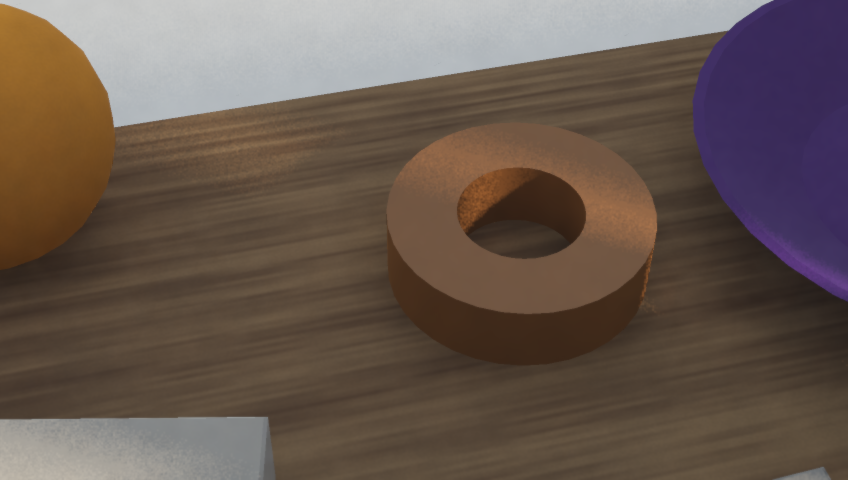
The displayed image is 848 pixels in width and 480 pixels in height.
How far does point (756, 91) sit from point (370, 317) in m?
0.127

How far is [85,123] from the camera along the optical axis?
325 millimetres

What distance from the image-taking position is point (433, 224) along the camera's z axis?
33.6 centimetres

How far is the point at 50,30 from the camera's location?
33.1cm

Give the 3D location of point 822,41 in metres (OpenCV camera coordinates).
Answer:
(0.115, -0.057, 0.395)

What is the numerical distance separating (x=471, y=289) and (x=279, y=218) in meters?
0.068

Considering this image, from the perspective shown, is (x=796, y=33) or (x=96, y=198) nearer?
(x=96, y=198)

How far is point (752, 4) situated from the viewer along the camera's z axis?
64.67 inches

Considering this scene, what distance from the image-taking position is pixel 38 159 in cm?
31.4

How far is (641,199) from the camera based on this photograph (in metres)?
0.342

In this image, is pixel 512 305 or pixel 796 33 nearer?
pixel 512 305

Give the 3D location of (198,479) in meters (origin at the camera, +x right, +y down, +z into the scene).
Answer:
(-0.046, 0.049, 0.278)

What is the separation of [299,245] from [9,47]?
0.088 metres

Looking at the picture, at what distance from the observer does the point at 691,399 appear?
323 mm

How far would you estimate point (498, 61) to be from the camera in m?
1.565

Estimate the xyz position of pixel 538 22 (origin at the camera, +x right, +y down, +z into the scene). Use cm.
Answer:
(13.5, -25.7, 161.6)

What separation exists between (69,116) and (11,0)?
55.40 inches

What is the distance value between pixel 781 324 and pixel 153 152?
17.5cm

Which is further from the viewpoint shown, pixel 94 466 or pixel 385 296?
pixel 385 296

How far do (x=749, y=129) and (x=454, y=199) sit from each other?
0.285ft

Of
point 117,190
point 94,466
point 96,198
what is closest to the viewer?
point 94,466

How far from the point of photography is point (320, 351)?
332mm

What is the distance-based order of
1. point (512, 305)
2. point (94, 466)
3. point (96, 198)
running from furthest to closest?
point (96, 198) > point (512, 305) > point (94, 466)
